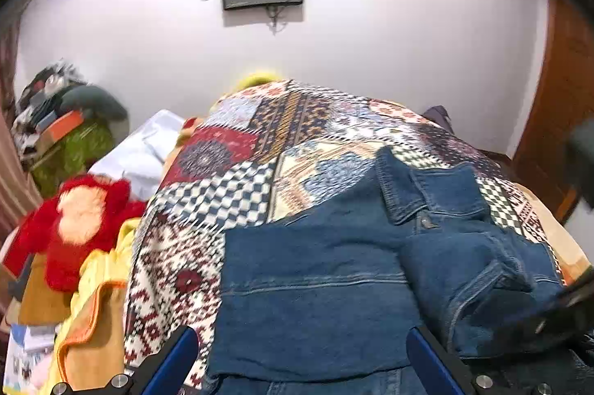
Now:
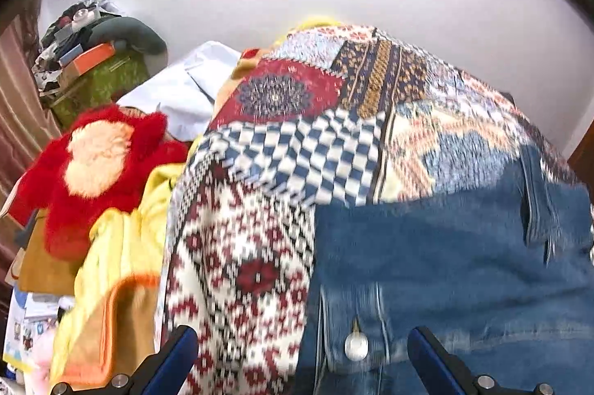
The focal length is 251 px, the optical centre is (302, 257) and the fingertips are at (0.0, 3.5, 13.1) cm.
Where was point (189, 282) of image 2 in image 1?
[143, 281]
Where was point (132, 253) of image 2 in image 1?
[111, 273]
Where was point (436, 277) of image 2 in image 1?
[304, 260]
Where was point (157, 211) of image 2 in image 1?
[127, 251]
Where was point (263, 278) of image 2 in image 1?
[192, 281]
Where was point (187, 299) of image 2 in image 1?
[141, 290]
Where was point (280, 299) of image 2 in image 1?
[205, 295]
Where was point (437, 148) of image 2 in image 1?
[315, 173]
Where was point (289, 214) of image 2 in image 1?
[208, 240]
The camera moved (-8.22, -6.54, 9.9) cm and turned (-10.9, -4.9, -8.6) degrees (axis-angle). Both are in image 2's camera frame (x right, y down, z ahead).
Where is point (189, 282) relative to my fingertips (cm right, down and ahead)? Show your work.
Match in image 1: (143, 281)
Lens distortion: significant, but it mostly cancels in the depth
Without the rotation = (143, 281) rotated by (10.9, 4.9, 8.6) degrees = (172, 212)
Shift in y = 212 - 282 = -70 px
Pixels from centre = 212 - 257 = -45 px
Depth = (focal length * move down - pixels from centre * move ahead) / shift = (251 * (-6.54) - (-45) * 9.9) / (-70) = (-1641.54 - (-445.5)) / (-70) = -1196.04 / (-70) = 17.1 cm
Right of the camera ≈ -8.2 cm
Down from the camera ≈ 1.9 cm
From the fingertips = (right, down, depth) - fingertips = (-8.2, 1.9, 17.1) - (0.0, 3.5, 13.1) = (-8.2, -1.6, 4.0) cm
Between the fingers? no
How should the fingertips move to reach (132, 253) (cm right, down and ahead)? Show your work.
Match in image 1: (111, 273)
Lens distortion: too large to triangulate
Estimated depth ≈ 18.0 cm
Right of the camera ≈ -14.6 cm
Down from the camera ≈ -0.3 cm
From the fingertips = (right, down, depth) - fingertips = (-14.6, -0.3, 18.0) - (0.0, 3.5, 13.1) = (-14.6, -3.8, 4.9) cm
Between the fingers? no
